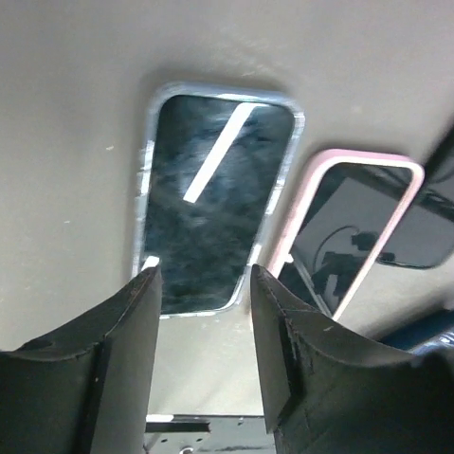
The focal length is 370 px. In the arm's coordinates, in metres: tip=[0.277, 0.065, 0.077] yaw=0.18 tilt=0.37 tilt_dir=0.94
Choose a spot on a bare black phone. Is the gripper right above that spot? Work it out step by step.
Bare black phone: pixel (453, 213)
Going straight down, the gripper lands at: (175, 202)
Offset right in the image ≈ 0.193 m
Offset up in the image ≈ -0.039 m
Image right, in the arm's axes = (cos(yaw), sin(yaw)) = (cos(0.18), sin(0.18)) = (0.984, 0.179)
Image up, in the arm's axes = (-sin(yaw), cos(yaw)) = (-0.179, 0.984)
Move = offset right · image right + offset up · image up = 0.193 · (0.984, 0.179) + (-0.039) · (-0.179, 0.984) = (0.197, -0.004) m
Goal = tip + move = (0.277, 0.065) + (0.197, -0.004) = (0.474, 0.061) m
Distance to move = √(0.197² + (-0.004)²) = 0.197 m
Lined up (within 0.02 m)? 0.197 ≥ 0.02, so no
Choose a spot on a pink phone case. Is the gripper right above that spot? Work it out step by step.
Pink phone case: pixel (349, 232)
Going straight down, the gripper lands at: (175, 202)
Offset right in the image ≈ 0.111 m
Offset up in the image ≈ -0.039 m
Image right, in the arm's axes = (cos(yaw), sin(yaw)) = (cos(0.18), sin(0.18)) = (0.984, 0.179)
Image up, in the arm's axes = (-sin(yaw), cos(yaw)) = (-0.179, 0.984)
Move = offset right · image right + offset up · image up = 0.111 · (0.984, 0.179) + (-0.039) · (-0.179, 0.984) = (0.116, -0.019) m
Goal = tip + move = (0.277, 0.065) + (0.116, -0.019) = (0.393, 0.046) m
Distance to move = √(0.116² + (-0.019)²) = 0.118 m
Lined up (within 0.02 m)? 0.118 ≥ 0.02, so no
